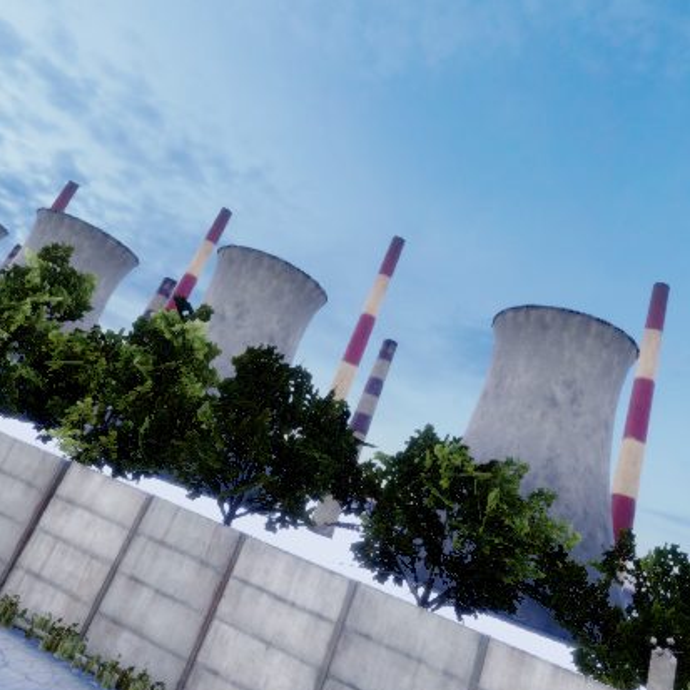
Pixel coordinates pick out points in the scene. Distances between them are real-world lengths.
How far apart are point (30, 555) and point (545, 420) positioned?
234ft

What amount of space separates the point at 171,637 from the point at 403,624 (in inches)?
218

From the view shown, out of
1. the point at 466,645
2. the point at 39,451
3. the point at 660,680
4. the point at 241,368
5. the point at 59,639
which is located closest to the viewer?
the point at 660,680

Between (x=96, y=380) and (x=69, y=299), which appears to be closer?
(x=96, y=380)

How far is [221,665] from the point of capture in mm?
12667

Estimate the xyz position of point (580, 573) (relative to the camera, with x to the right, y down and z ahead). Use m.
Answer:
(6.76, 6.51, 14.94)

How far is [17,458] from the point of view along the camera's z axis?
16756 mm

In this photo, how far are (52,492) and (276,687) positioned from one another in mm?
8281

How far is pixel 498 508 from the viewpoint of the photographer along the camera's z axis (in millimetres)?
16925

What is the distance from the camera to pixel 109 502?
15.3 metres

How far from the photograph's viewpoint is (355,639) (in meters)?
11.9

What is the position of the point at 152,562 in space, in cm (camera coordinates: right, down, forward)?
(-466, 538, 1422)

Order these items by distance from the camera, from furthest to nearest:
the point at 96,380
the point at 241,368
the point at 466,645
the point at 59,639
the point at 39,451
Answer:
the point at 96,380 > the point at 241,368 > the point at 39,451 > the point at 59,639 > the point at 466,645

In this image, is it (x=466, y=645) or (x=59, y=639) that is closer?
(x=466, y=645)

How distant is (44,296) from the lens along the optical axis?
25029 millimetres

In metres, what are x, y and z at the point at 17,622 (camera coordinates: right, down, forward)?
(-7.73, 6.63, 14.16)

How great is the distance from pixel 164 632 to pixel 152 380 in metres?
10.7

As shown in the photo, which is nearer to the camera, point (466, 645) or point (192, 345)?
point (466, 645)

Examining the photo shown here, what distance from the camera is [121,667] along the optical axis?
13442 millimetres

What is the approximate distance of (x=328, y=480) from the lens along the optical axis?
773 inches

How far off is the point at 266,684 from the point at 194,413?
9.81 metres

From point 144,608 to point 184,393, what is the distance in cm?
810

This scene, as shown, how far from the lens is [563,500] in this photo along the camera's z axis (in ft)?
231
